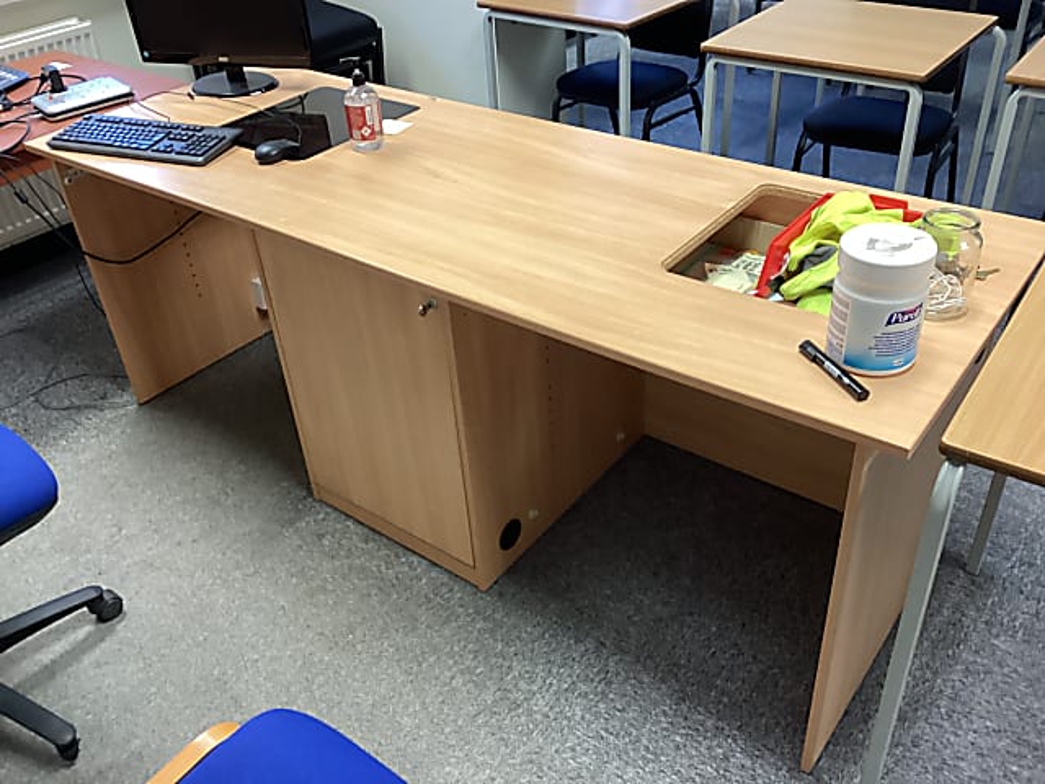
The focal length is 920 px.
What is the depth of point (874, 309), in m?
1.171
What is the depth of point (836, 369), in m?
1.229
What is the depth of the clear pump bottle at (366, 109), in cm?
196.6
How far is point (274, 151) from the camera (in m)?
1.987
